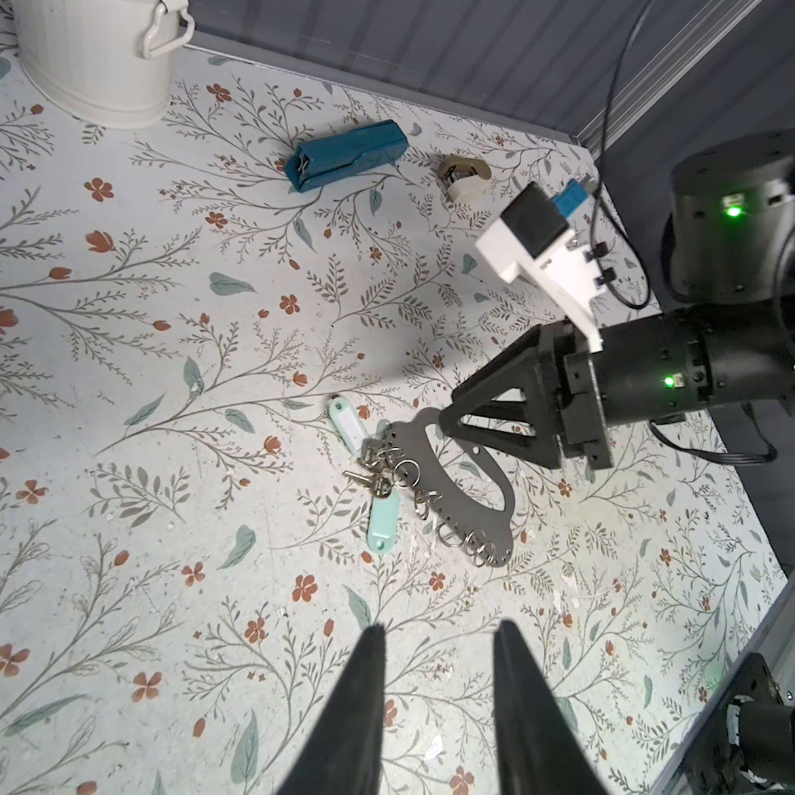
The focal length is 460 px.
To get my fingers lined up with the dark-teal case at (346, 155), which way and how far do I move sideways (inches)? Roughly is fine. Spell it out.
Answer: Left by three inches
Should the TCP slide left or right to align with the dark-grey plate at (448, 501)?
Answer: Right
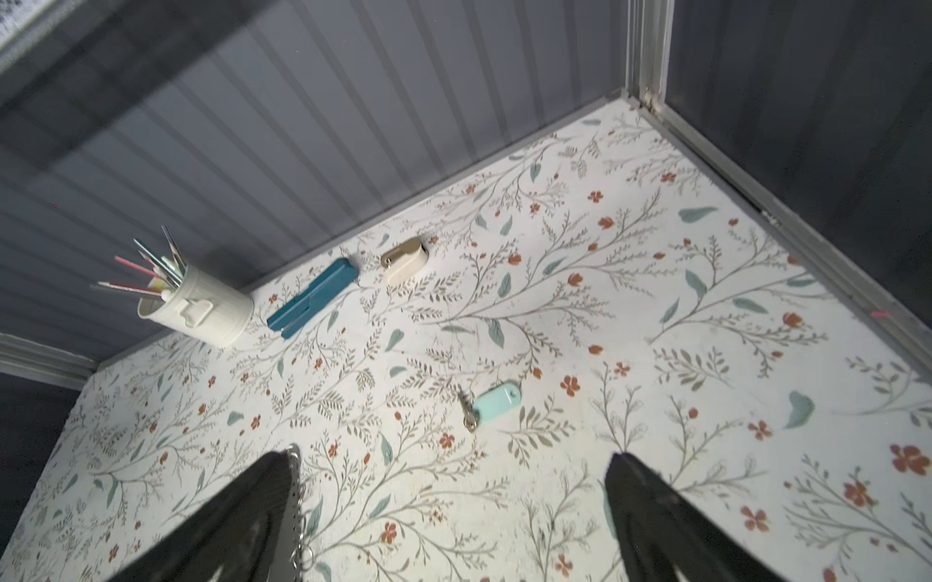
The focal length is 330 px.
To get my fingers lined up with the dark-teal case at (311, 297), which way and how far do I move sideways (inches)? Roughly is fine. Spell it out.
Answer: Left by eight inches
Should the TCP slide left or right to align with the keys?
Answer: Right
